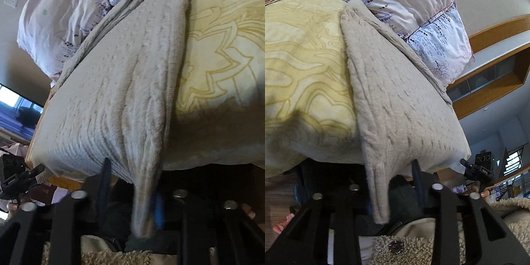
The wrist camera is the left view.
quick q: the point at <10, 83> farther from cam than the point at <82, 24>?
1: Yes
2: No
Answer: 1
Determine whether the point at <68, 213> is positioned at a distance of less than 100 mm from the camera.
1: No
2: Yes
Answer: 2
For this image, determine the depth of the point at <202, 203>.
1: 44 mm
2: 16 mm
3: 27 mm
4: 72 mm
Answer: 4
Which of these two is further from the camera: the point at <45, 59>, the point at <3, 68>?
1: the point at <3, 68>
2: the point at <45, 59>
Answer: 1
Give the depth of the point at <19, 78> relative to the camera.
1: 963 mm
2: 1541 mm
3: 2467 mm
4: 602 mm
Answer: 1
